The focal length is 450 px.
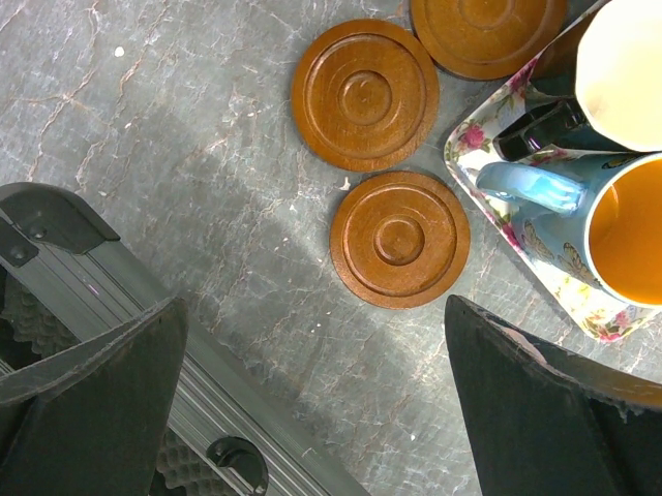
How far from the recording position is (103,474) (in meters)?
0.09

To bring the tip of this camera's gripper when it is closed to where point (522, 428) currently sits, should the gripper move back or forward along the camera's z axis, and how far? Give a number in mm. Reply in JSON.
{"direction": "back", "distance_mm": 56}

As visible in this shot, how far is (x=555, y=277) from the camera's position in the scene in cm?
36.0

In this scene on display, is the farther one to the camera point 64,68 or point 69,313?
point 64,68

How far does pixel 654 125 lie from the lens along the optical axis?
23.0cm

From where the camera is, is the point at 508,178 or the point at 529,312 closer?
the point at 508,178

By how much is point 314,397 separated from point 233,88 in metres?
0.27

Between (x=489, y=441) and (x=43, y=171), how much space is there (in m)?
0.39

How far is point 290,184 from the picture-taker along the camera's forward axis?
14.00 inches

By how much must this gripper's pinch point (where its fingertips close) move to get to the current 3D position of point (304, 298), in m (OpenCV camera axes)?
(-0.016, 0.023, 0.224)

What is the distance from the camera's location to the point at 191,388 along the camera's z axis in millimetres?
199

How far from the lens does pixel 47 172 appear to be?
1.173 feet

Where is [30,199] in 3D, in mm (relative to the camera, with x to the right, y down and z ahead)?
(-132, -21, 192)

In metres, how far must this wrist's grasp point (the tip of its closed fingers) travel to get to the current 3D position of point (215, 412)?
0.09

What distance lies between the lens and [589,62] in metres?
0.23

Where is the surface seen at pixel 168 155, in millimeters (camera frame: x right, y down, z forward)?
(-130, -74, 353)

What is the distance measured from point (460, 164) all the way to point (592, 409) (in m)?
0.30

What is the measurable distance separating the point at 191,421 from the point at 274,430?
0.129ft

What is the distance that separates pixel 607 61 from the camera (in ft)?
0.74

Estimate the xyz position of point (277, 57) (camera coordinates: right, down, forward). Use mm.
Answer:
(-41, -145, 338)

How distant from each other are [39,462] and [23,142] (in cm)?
37.0

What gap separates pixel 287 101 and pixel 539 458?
309mm

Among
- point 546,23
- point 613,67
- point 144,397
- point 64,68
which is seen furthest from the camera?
point 64,68

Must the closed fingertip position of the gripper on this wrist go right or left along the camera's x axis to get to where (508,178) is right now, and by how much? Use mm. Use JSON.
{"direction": "right", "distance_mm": 107}

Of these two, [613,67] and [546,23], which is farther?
[546,23]

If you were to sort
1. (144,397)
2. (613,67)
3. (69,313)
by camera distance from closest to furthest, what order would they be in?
(144,397)
(69,313)
(613,67)

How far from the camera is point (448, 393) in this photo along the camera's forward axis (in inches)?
15.18
